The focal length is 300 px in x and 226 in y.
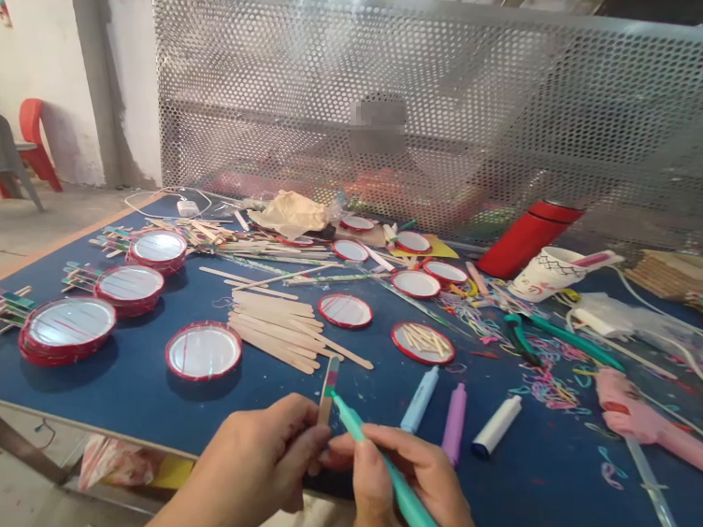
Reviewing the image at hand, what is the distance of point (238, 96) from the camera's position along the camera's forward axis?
4887 mm

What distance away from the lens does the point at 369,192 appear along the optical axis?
72.2 cm

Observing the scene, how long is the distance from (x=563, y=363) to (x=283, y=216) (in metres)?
0.498

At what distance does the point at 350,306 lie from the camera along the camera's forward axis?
1.449 ft

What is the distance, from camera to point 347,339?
0.389m

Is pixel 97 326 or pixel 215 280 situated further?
pixel 215 280

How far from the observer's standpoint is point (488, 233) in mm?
829

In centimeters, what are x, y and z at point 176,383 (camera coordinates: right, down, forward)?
(-16.5, 15.2, 26.2)

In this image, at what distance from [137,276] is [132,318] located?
6.6 centimetres

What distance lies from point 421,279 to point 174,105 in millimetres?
646

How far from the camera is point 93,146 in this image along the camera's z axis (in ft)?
5.617

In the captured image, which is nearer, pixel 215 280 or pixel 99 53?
pixel 215 280

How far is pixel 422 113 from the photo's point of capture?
136.49 inches

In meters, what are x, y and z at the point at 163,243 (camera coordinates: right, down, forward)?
(-0.251, -0.034, 0.347)

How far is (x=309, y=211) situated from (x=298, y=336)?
0.324 metres

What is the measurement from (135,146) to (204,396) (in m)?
2.568

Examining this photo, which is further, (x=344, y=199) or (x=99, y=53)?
(x=99, y=53)

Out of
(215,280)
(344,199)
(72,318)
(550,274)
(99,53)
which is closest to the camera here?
(72,318)

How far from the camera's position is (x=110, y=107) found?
1.579 meters

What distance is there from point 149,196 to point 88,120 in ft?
6.522

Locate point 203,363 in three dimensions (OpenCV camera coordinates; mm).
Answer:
(-136, 124, 261)

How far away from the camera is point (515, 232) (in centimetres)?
63.2

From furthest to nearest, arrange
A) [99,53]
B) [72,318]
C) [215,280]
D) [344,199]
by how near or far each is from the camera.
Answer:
[99,53] → [344,199] → [215,280] → [72,318]
